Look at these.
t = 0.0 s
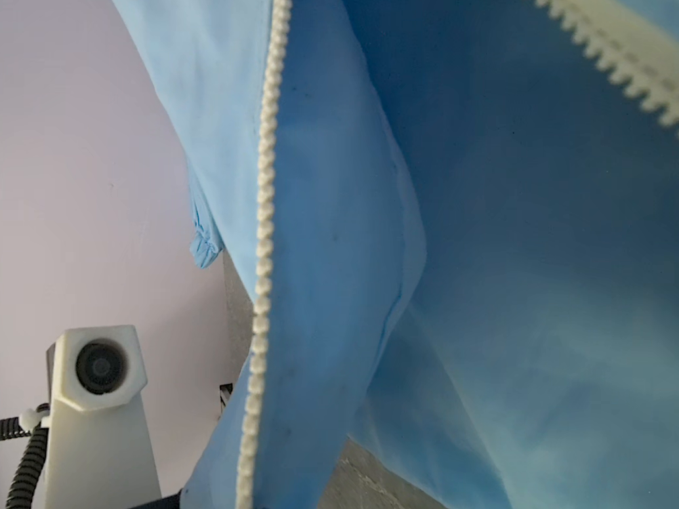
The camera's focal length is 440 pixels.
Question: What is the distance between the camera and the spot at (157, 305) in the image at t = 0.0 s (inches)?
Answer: 22.6

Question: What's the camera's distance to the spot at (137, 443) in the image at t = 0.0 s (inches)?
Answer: 6.0

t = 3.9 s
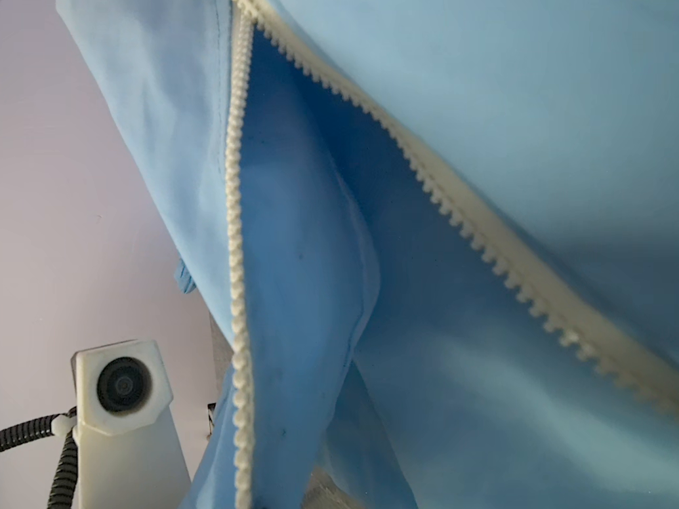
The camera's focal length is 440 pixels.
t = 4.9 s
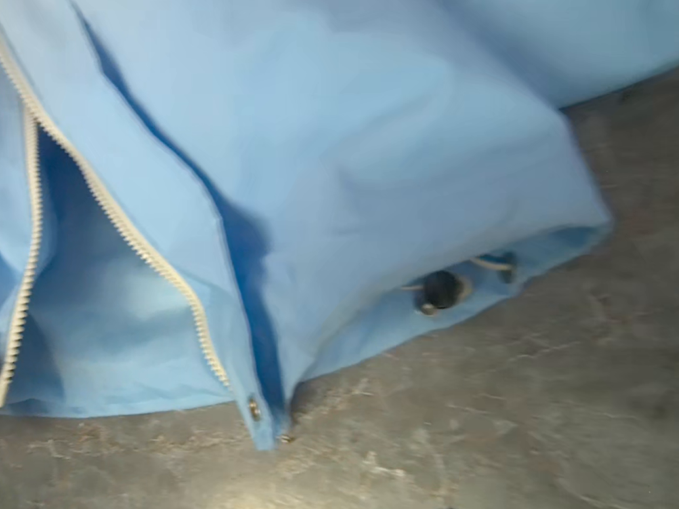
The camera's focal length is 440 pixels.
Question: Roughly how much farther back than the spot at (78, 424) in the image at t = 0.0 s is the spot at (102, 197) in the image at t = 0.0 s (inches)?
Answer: 14.9

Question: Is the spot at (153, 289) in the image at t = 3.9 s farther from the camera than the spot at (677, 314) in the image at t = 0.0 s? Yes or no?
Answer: Yes

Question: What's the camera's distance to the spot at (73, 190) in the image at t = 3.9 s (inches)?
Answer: 20.8

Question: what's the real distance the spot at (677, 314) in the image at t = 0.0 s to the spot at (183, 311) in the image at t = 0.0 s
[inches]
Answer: 22.1

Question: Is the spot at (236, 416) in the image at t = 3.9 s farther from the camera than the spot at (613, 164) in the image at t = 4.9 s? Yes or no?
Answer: No

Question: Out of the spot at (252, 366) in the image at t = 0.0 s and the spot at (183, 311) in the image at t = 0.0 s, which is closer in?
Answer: spot at (252, 366) in the image at t = 0.0 s

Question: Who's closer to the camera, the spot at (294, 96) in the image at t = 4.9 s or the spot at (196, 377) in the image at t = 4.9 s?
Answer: spot at (294, 96) in the image at t = 4.9 s

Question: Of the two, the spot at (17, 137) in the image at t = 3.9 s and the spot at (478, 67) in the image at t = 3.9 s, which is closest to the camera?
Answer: spot at (478, 67) in the image at t = 3.9 s

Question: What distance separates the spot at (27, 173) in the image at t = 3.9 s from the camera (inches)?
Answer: 19.7

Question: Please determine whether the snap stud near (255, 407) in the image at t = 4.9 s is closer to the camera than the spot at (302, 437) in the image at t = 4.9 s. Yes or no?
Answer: Yes

